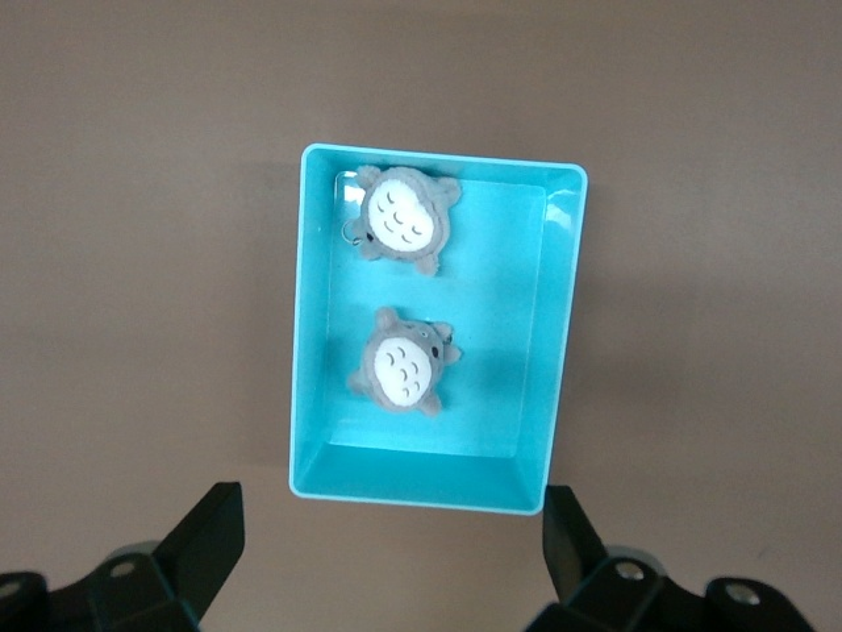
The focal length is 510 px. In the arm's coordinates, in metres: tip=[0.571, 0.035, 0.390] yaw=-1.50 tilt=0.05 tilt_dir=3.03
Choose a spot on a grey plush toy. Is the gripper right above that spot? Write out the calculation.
Grey plush toy: at (408, 354)
Where the gripper would land: (417, 339)
Error right in the picture ≈ -0.009 m
Error up in the picture ≈ -0.013 m
Picture right, in the arm's axes = (cos(yaw), sin(yaw)) = (cos(-1.50), sin(-1.50)) = (0.071, -0.997)
Picture up, in the arm's axes = (-sin(yaw), cos(yaw)) = (0.997, 0.071)
Move = error right × picture right + error up × picture up = -0.009 × (0.071, -0.997) + (-0.013) × (0.997, 0.071) = (-0.014, 0.008) m
Target = tip + move = (0.571, 0.035) + (-0.014, 0.008) = (0.557, 0.043) m
Length of the move = √((-0.014)² + 0.008²) = 0.016 m
Lined up (within 0.02 m)? 0.016 < 0.02, so yes
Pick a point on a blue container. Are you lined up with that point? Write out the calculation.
Blue container: at (501, 286)
Where the gripper would land: (417, 339)
Error right in the picture ≈ 0.088 m
Error up in the picture ≈ 0.046 m
Picture right, in the arm's axes = (cos(yaw), sin(yaw)) = (cos(-1.50), sin(-1.50)) = (0.071, -0.997)
Picture up, in the arm's axes = (-sin(yaw), cos(yaw)) = (0.997, 0.071)
Move = error right × picture right + error up × picture up = 0.088 × (0.071, -0.997) + 0.046 × (0.997, 0.071) = (0.052, -0.084) m
Target = tip + move = (0.571, 0.035) + (0.052, -0.084) = (0.623, -0.049) m
Length of the move = √(0.052² + (-0.084)²) = 0.099 m
Lined up (within 0.02 m)? 0.099 ≥ 0.02, so no
